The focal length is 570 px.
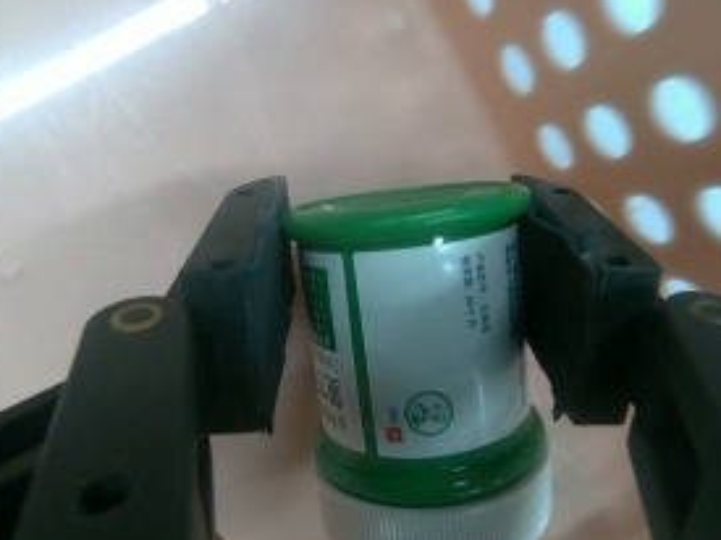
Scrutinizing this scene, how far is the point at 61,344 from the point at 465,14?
99 mm

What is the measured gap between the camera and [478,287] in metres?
0.083

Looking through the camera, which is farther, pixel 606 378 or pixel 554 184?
pixel 554 184

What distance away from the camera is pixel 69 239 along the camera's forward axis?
11.0cm

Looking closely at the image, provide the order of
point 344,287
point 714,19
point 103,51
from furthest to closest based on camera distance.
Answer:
point 103,51, point 344,287, point 714,19

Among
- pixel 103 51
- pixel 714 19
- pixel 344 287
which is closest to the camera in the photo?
pixel 714 19

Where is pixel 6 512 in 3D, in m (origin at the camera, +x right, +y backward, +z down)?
(-0.038, -0.062, 0.026)

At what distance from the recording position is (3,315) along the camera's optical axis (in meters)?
0.110

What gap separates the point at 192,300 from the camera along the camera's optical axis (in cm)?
7.4

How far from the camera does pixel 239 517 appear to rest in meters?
0.120

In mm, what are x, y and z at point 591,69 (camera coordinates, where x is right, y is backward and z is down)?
(33, -80, -29)

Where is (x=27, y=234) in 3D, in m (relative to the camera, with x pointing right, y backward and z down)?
(-0.063, -0.109, -0.007)

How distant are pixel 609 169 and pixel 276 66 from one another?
6.5 centimetres

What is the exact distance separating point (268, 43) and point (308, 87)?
11 mm

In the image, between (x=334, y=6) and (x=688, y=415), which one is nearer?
(x=688, y=415)

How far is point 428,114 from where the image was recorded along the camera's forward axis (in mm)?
117

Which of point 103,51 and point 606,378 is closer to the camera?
point 606,378

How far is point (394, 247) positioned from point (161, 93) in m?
0.061

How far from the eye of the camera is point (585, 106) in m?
0.086

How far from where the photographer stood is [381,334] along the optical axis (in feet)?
0.274

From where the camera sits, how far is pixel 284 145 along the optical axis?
0.373 ft

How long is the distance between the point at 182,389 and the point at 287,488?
0.069 m

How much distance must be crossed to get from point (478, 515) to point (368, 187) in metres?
0.064
